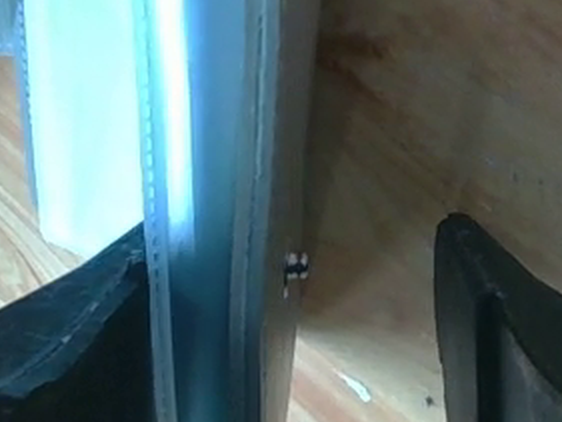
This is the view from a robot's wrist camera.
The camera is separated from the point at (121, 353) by 10.0 cm.
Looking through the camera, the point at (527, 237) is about 14.2 cm away.
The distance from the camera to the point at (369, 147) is 15.7 cm.
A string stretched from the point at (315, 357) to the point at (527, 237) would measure 6.2 cm.
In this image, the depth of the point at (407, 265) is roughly 16.1 cm.
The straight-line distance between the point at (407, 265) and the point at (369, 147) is 2.3 cm.
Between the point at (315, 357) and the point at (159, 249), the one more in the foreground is the point at (159, 249).
